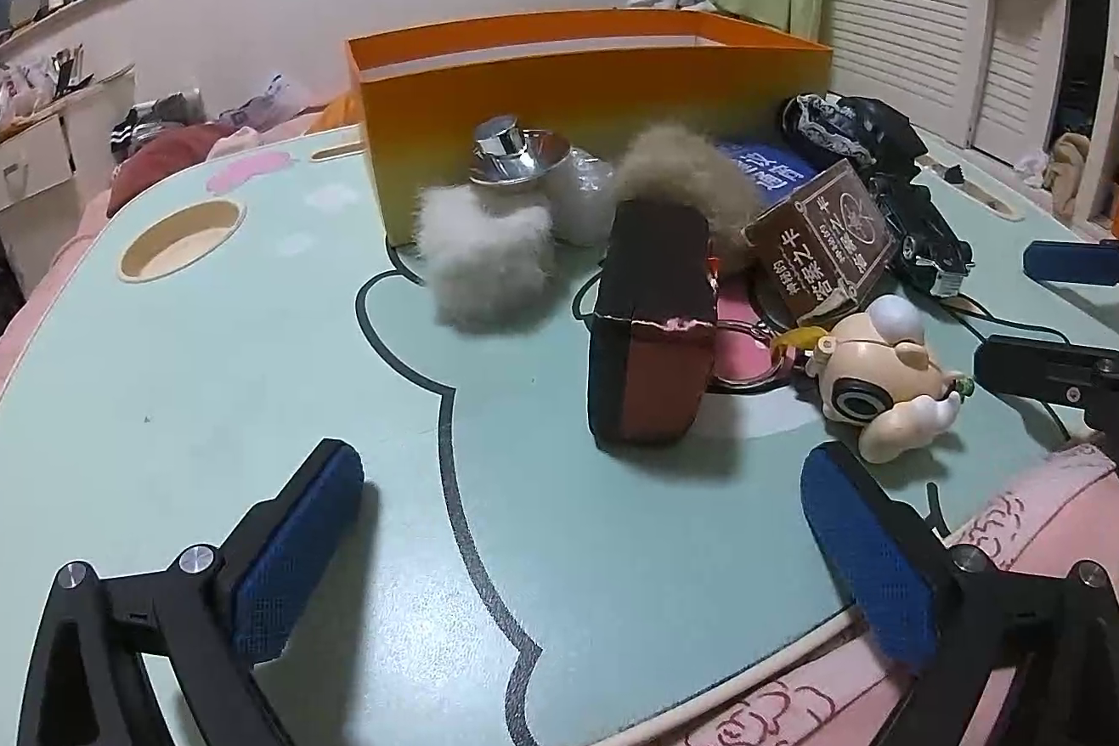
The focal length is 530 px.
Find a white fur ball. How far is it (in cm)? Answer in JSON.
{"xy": [485, 258], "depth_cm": 15.5}
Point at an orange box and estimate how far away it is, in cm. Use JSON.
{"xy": [582, 110], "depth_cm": 20.3}
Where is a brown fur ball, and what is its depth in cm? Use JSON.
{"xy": [687, 171], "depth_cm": 16.4}
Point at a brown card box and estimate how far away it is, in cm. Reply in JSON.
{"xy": [823, 237], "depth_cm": 15.2}
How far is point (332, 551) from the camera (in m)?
0.091
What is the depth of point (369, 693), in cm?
7.3
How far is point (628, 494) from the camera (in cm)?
11.5
